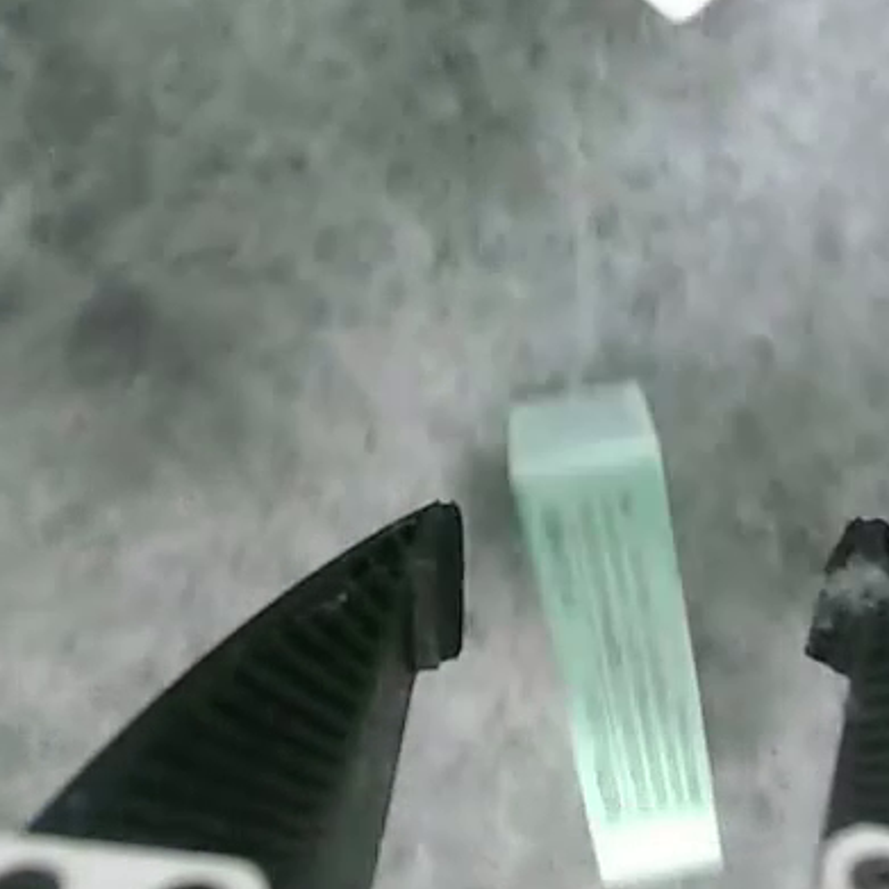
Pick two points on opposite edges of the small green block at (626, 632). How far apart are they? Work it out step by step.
Actual size ~ 1.6 cm
Edge pixels: (553, 645), (688, 622)
Apparent size = sqrt((688 - 553)**2 + (645 - 622)**2) = 137 px
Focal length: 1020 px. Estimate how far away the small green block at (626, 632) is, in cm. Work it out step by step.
Distance from the camera = focal length * actual size / apparent size = 1020 * 1.6 / 137 = 11.9 cm
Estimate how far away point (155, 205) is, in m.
0.12
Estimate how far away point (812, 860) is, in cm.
14.4
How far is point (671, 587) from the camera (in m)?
0.12
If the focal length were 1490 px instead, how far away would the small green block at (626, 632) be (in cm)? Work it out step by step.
Distance from the camera = focal length * actual size / apparent size = 1490 * 1.6 / 137 = 17.4 cm
